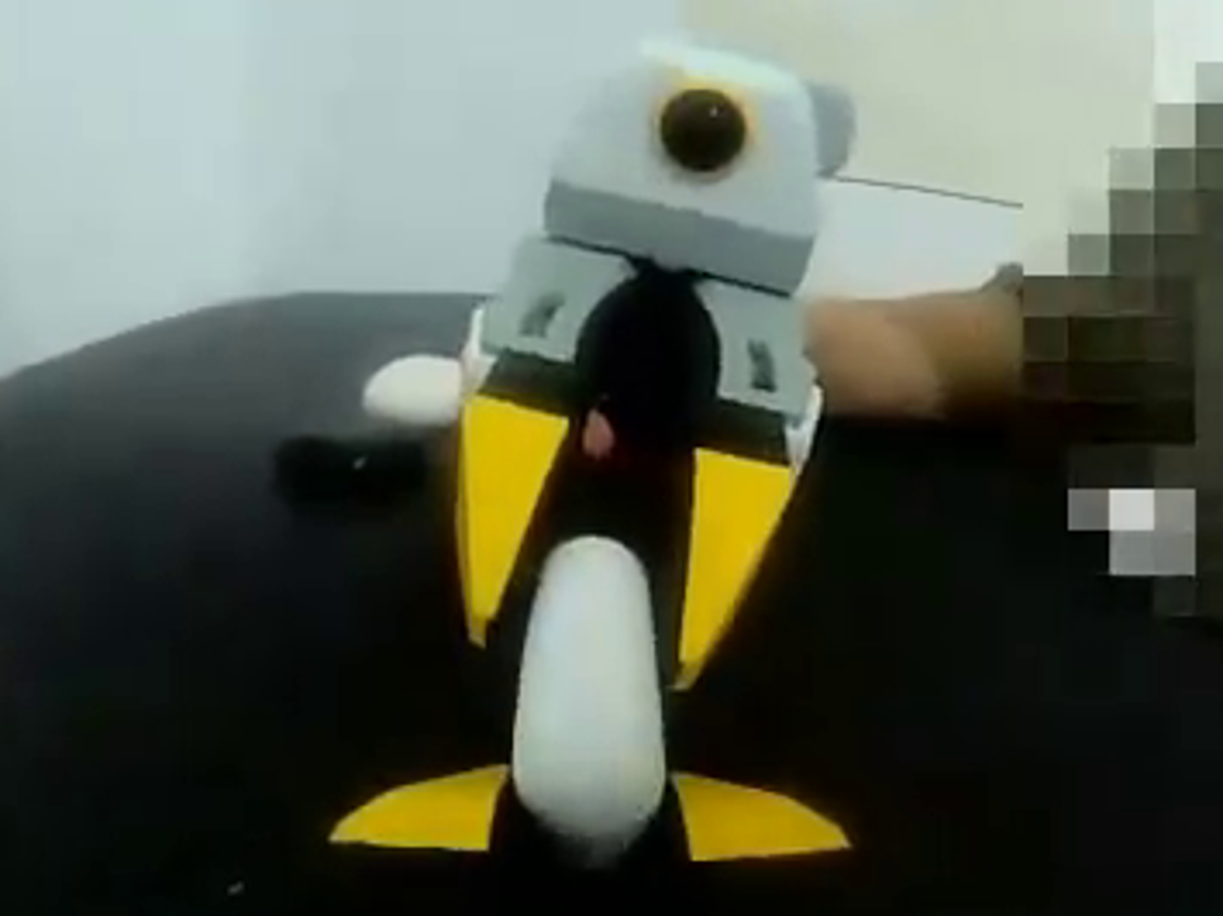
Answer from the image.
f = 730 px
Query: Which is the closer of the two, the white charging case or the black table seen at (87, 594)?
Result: The white charging case
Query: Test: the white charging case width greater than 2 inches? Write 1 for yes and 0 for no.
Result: 0
